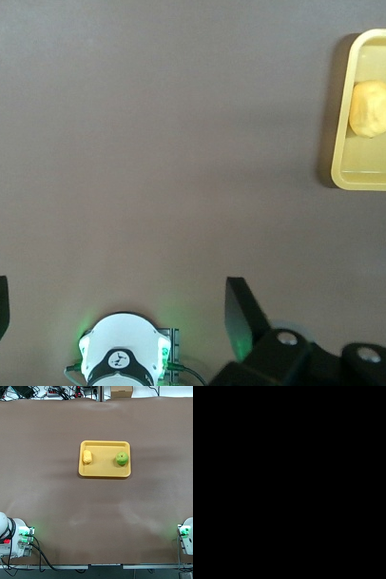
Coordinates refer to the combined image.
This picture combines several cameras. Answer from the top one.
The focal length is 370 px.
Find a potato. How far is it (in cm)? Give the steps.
Position in the image: (371, 108)
Endpoints: (367, 137), (375, 80)
Span in the image = sqrt((375 - 367)^2 + (137 - 80)^2) = 58 px
Real span ≈ 9.2 cm
Distance from the camera = focal length * real span / span in the image = 370 * 9.2 / 58 = 58.7 cm
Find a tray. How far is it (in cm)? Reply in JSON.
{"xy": [385, 180], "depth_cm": 63.3}
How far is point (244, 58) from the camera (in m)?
0.60
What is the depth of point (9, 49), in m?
0.62
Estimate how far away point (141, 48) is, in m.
0.61
